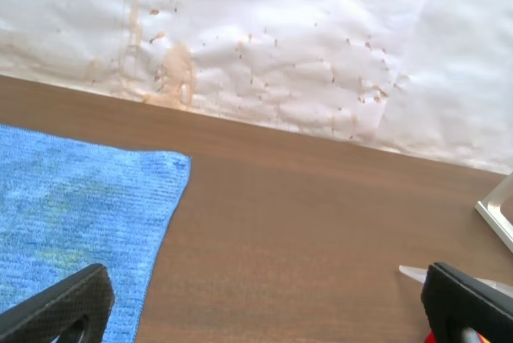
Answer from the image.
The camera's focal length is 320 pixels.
Question: I need to know whether the blue square cloth at pixel (63, 203) is less than 40 centimetres from the hand's fingertips.
Answer: Yes

